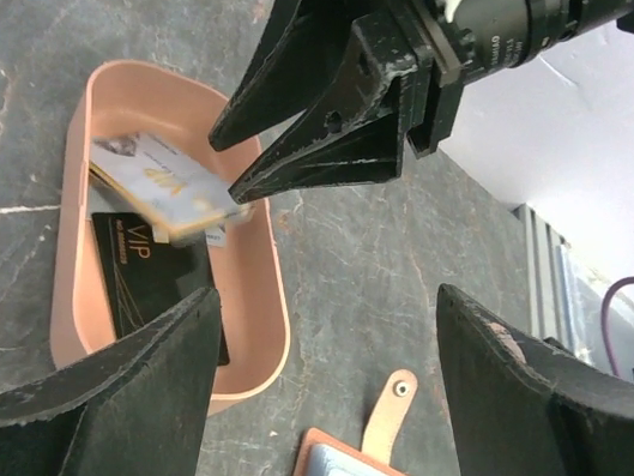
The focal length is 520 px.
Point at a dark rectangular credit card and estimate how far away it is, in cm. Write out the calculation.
Position in the image: (154, 272)
Edge pixels: (103, 276), (207, 254)
Span in the image = sqrt((207 - 103)^2 + (276 - 254)^2) = 106 px
Actual span: about 5.8 cm
Distance from the camera = focal length * actual span / span in the image = 520 * 5.8 / 106 = 28.5 cm
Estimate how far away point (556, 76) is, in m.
0.548
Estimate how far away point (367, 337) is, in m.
0.353
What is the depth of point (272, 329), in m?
0.264
